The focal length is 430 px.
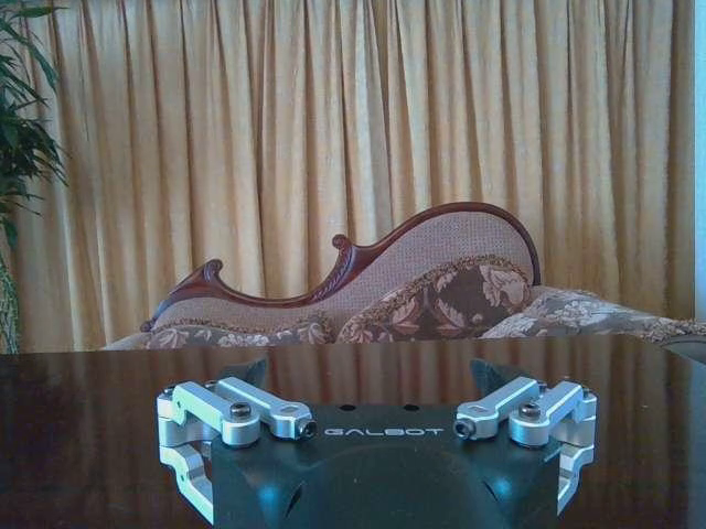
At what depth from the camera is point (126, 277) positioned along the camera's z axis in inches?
96.50

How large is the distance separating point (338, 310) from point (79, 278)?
5.352 ft

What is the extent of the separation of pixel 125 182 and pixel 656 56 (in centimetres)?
290.9

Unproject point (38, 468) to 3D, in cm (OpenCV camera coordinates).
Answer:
(-24.2, 15.8, 33.3)

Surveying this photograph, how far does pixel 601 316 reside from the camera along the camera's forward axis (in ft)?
3.706

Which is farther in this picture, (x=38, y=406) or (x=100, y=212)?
(x=100, y=212)

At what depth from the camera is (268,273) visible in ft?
7.884

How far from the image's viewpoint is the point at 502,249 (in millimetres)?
1720

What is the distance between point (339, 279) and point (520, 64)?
4.976ft

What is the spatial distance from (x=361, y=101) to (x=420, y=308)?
126.6cm

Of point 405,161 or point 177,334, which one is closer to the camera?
point 177,334

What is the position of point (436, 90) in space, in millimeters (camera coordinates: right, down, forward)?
(471, -942, 2296)

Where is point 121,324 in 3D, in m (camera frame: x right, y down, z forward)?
(-1.290, 0.330, 2.449)

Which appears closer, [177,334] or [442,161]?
[177,334]

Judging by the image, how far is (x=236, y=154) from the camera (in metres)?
2.350

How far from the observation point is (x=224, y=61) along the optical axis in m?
2.334

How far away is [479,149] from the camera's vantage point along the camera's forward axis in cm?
230.6

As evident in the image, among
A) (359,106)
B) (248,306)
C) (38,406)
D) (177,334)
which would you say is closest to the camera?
(38,406)

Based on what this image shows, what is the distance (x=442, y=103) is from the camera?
230.2 centimetres

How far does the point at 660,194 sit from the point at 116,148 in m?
2.951

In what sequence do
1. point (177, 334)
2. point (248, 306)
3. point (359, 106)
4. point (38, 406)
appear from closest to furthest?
point (38, 406), point (177, 334), point (248, 306), point (359, 106)

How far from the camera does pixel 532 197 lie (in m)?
2.275

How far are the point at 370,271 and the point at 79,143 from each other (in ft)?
6.045
